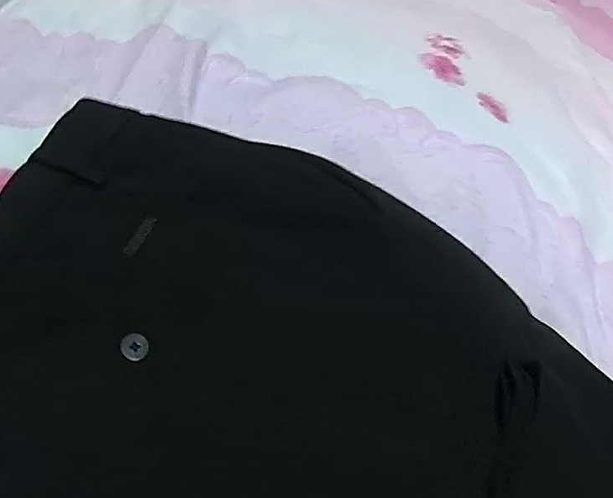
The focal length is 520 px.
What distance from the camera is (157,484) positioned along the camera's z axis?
0.208m

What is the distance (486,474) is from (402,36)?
14.15 inches

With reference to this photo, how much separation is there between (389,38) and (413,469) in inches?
13.78

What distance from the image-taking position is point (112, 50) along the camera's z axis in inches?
15.07

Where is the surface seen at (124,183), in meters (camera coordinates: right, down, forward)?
(-0.100, -0.040, 0.283)

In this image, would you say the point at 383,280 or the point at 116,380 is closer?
the point at 116,380

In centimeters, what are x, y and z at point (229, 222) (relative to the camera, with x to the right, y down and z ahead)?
(-4.1, -1.5, 28.5)

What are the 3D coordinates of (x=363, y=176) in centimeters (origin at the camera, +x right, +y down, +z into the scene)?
(3.8, -4.8, 34.2)

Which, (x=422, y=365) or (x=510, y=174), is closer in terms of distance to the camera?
(x=422, y=365)

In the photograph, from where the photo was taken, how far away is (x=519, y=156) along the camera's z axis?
15.11 inches

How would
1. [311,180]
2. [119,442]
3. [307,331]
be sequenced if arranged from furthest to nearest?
[311,180] > [307,331] > [119,442]

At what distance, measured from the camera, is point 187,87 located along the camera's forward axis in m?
0.363

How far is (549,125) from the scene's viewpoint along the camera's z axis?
16.88 inches

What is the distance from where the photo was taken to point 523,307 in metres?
0.317

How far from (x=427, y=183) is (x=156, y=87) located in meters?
0.199

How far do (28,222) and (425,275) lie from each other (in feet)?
0.729

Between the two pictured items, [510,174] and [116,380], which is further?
[510,174]

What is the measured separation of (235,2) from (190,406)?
355 millimetres

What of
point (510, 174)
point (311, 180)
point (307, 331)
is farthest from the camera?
point (510, 174)

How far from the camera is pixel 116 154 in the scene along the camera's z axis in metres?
0.291

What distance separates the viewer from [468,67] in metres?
0.436

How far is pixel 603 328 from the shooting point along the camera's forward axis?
34.4 cm

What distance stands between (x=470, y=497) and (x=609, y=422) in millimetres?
120
